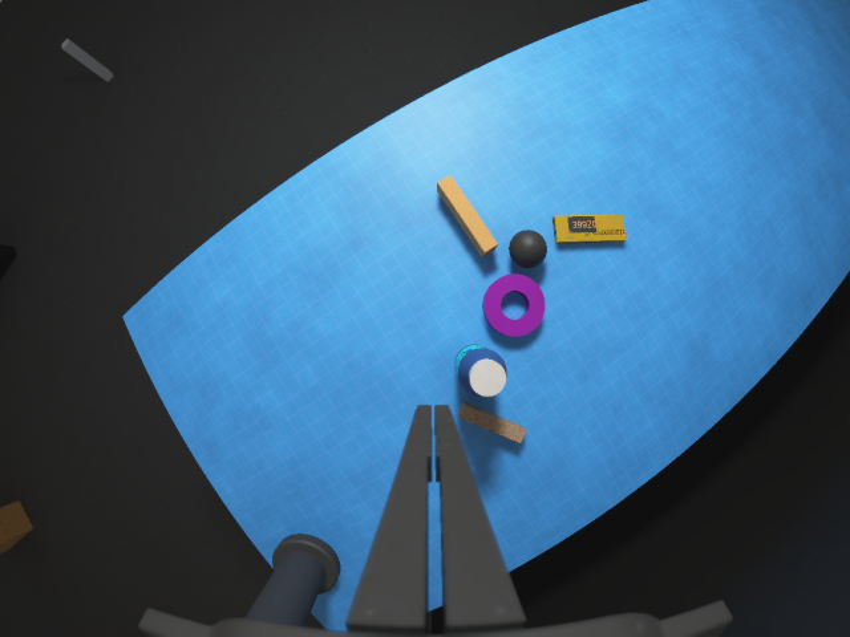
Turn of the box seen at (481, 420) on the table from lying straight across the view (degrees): 25°
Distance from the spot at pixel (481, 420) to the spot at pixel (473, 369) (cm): 13 cm
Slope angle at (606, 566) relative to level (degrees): 90°
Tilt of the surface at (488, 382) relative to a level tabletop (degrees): 0°
